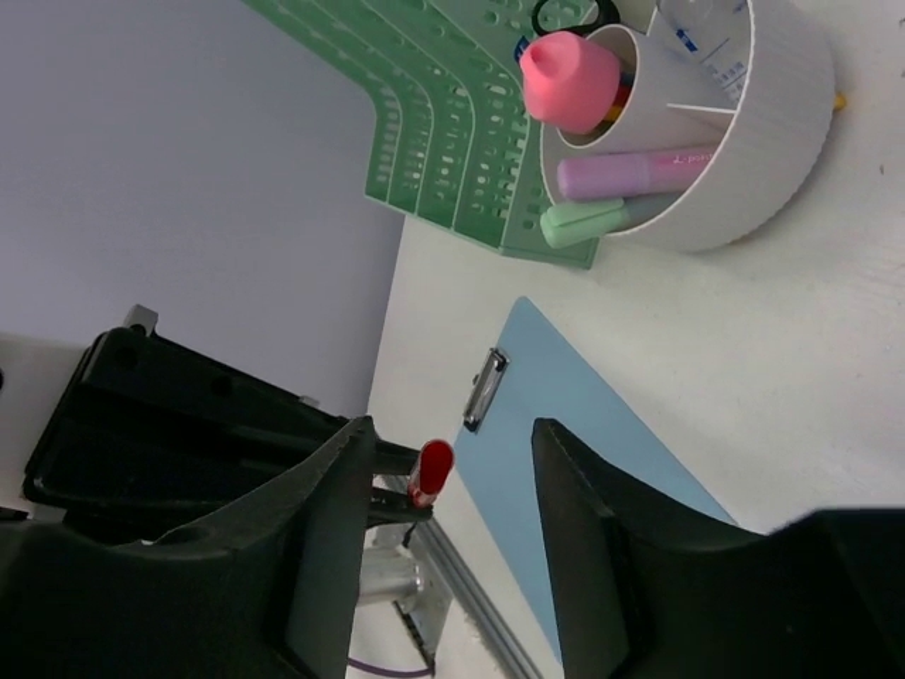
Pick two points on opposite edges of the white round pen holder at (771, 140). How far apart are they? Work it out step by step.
True span ≈ 15.9 cm
Opposite edges: (542, 150), (831, 110)
Apparent span = sqrt((831 - 542)^2 + (150 - 110)^2) = 292 px
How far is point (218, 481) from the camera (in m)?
0.187
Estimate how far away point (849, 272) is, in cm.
28.8
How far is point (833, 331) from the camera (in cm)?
29.3
